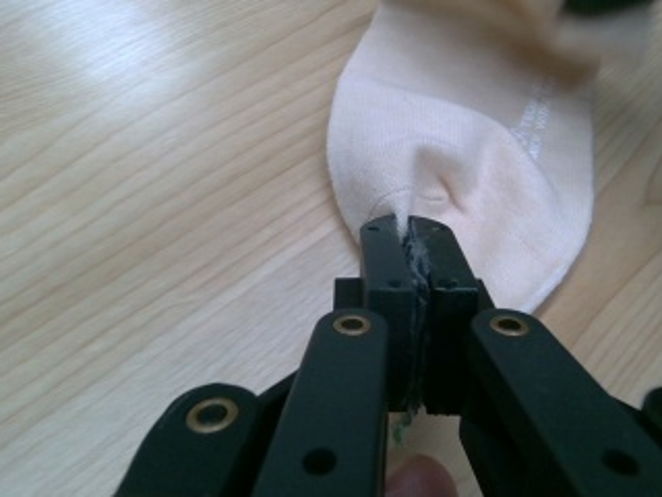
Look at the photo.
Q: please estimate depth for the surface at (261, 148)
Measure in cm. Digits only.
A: 13.4
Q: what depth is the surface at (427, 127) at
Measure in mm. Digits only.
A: 121
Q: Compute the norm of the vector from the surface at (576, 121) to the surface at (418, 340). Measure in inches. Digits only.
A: 4.3
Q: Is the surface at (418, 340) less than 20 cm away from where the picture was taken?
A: yes
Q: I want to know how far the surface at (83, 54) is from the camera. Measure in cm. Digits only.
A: 14.9
